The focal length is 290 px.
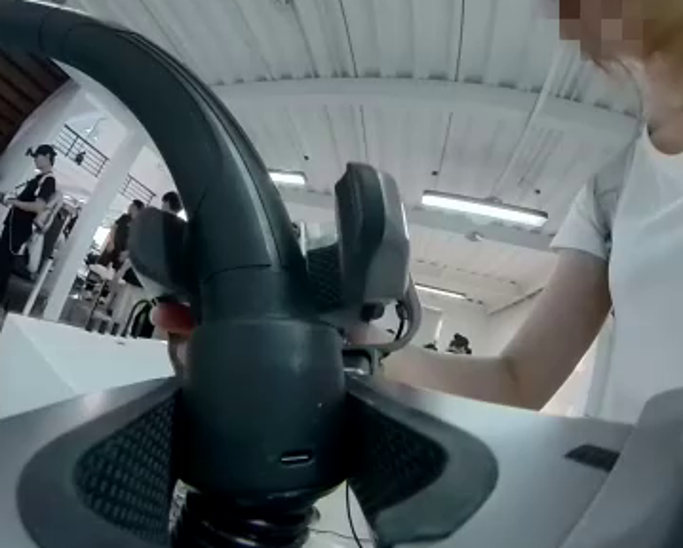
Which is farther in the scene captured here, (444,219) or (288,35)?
(444,219)

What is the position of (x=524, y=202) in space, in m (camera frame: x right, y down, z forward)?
(1.978, -0.695, 2.959)

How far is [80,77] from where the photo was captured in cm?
181.5

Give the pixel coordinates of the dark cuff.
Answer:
[259,404]

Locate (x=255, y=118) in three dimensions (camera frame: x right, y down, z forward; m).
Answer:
(-0.834, -1.634, 2.660)

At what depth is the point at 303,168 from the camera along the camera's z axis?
3.438m

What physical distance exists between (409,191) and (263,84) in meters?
2.023

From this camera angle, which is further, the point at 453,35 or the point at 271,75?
the point at 271,75

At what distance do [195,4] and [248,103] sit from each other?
0.945m

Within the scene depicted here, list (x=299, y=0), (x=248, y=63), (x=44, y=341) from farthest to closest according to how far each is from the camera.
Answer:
(x=248, y=63) → (x=299, y=0) → (x=44, y=341)

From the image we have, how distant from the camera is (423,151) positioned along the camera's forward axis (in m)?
2.630

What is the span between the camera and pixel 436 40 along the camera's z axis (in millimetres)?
1535

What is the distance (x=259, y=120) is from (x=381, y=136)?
126.6 centimetres

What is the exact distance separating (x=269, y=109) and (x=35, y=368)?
2.754 meters

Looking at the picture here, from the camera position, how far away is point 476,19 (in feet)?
4.369

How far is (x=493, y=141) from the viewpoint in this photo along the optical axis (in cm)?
228.1

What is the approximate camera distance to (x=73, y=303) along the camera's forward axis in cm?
268.7

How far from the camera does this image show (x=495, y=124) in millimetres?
2093
